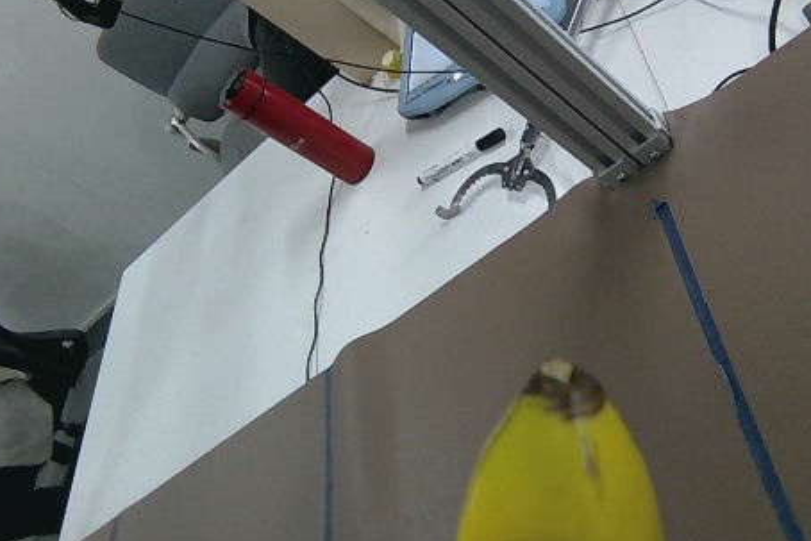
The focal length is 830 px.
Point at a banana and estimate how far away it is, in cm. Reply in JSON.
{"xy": [560, 529], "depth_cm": 13.2}
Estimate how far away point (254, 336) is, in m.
1.197
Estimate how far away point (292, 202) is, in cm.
132.5
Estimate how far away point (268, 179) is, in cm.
142.9
